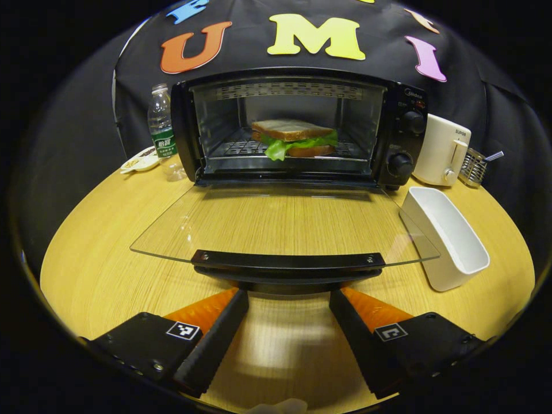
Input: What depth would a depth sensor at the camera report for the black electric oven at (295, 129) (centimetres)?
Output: 22.6 cm.
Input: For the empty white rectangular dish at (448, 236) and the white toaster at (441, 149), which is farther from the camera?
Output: The white toaster.
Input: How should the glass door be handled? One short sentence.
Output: Grip it by its black handle and move it gently, since the glass could break.
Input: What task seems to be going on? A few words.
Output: Heating a sandwich in a toaster oven
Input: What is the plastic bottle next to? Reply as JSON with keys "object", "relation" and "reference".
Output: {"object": "plastic bottle", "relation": "next to", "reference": "black toaster oven"}
